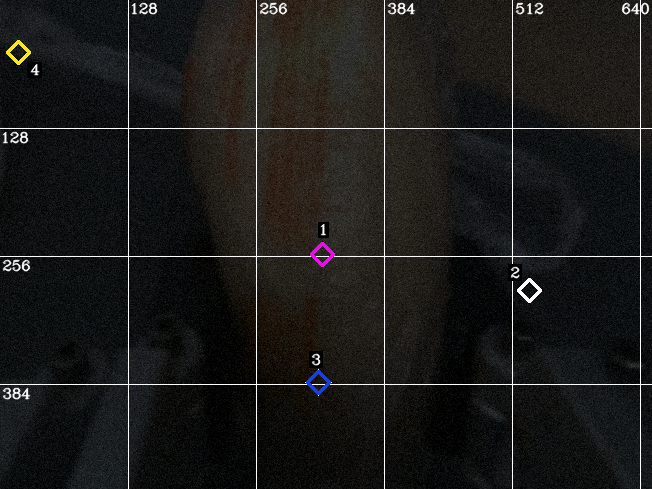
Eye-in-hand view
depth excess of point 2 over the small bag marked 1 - 2.7 inches
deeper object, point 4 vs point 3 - Point 4
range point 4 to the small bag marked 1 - 7.8 inches
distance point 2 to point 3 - 3.7 inches
